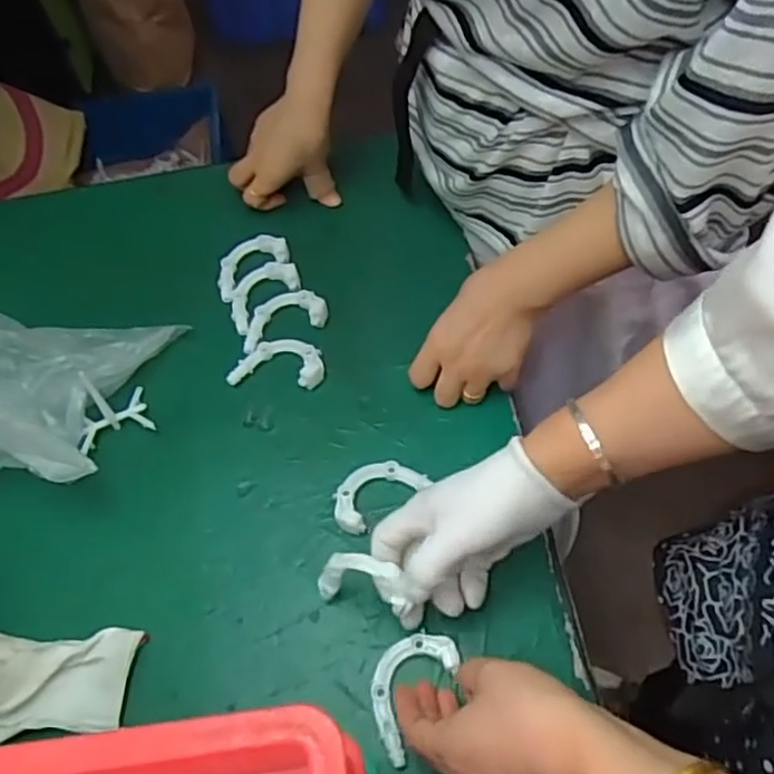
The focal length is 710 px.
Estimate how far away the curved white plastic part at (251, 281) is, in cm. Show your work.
Endpoints: (231, 318), (295, 264)
Physical size ≈ 7.8 cm
Size in pixels = √((295 - 231)² + (318 - 264)²) = 84 px
Depth = focal length × physical size / size in pixels = 710 × 7.8 / 84 = 65.9 cm
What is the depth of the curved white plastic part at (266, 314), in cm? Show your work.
Endpoints: (245, 338), (328, 308)
Physical size ≈ 8.1 cm
Size in pixels = √((328 - 245)² + (338 - 308)²) = 88 px
Depth = focal length × physical size / size in pixels = 710 × 8.1 / 88 = 65.4 cm
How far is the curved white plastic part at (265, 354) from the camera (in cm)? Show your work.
Endpoints: (228, 373), (324, 378)
Physical size ≈ 8.5 cm
Size in pixels = √((324 - 228)² + (378 - 373)²) = 96 px
Depth = focal length × physical size / size in pixels = 710 × 8.5 / 96 = 62.9 cm
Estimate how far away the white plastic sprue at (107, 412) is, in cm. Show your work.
Endpoints: (83, 372), (83, 454)
Physical size ≈ 6.8 cm
Size in pixels = 454 - 372 = 82 px
Depth = focal length × physical size / size in pixels = 710 × 6.8 / 82 = 58.9 cm
